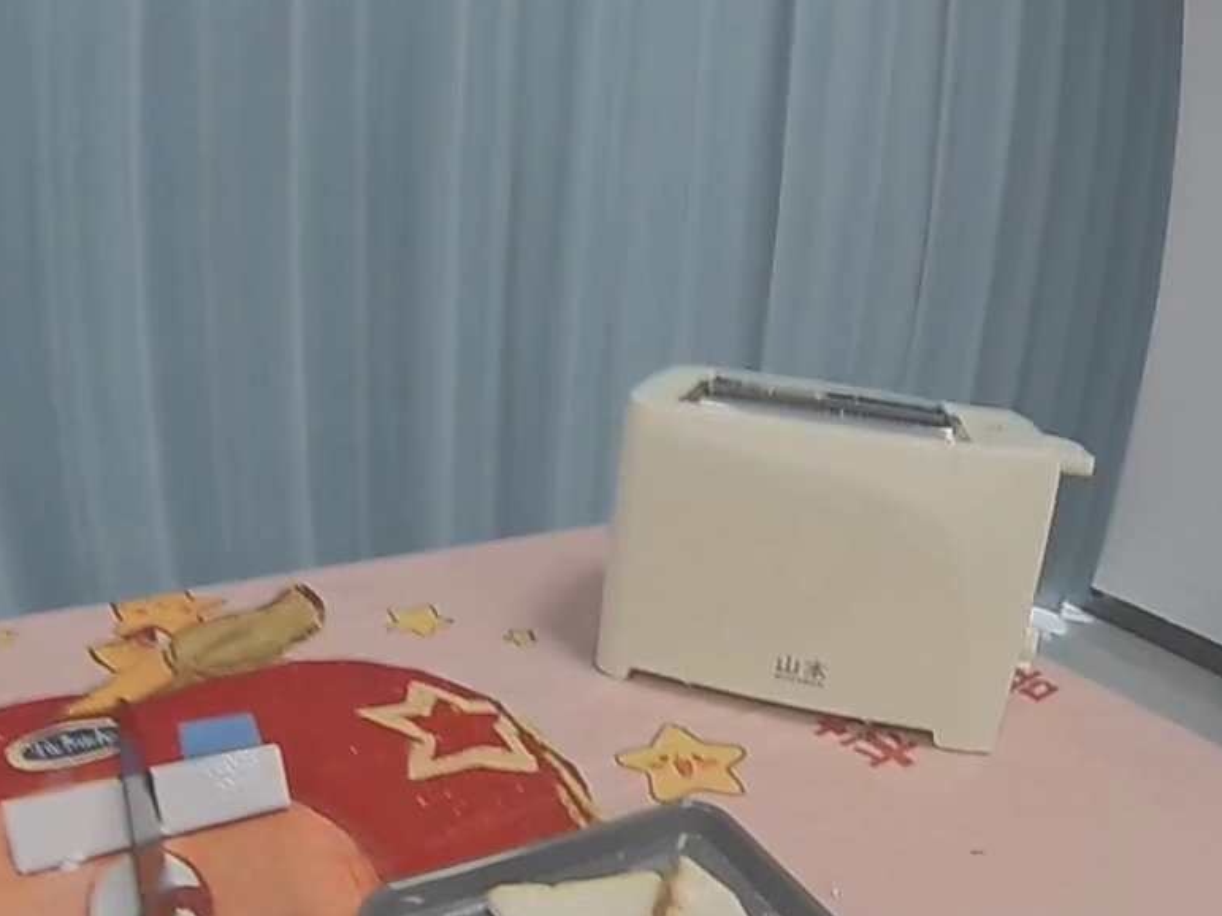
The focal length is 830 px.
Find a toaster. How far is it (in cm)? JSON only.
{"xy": [821, 547], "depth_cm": 39.3}
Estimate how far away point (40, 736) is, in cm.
37.0
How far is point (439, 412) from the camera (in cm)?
111.4
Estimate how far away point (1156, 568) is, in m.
2.21
